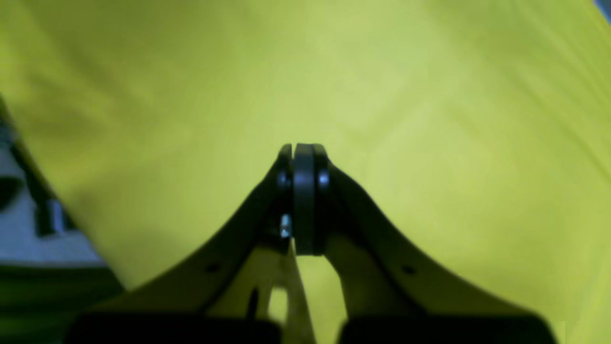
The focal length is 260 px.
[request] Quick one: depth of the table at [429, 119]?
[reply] ~250 mm.
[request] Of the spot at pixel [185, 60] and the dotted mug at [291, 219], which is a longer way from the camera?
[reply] Dotted mug not found.
